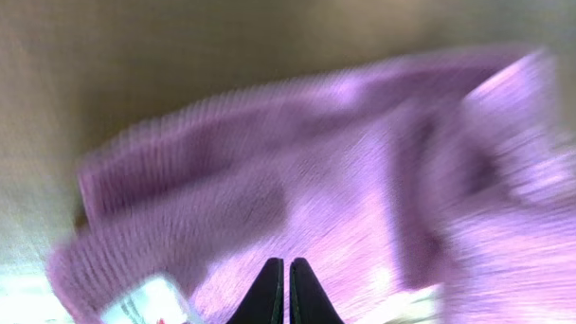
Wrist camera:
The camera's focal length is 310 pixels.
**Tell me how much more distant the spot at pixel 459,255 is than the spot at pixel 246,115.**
2.1 inches

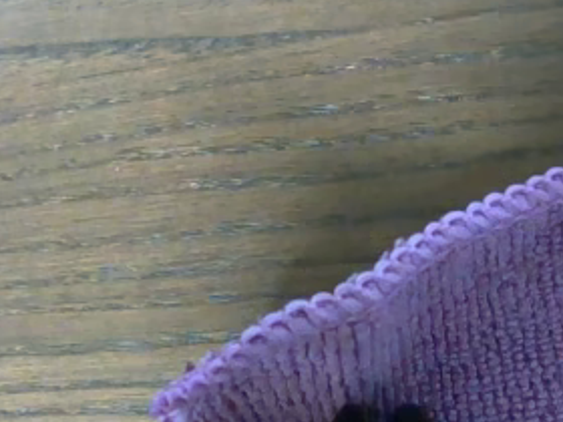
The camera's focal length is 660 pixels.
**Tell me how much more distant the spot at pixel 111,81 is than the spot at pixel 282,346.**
0.9 inches

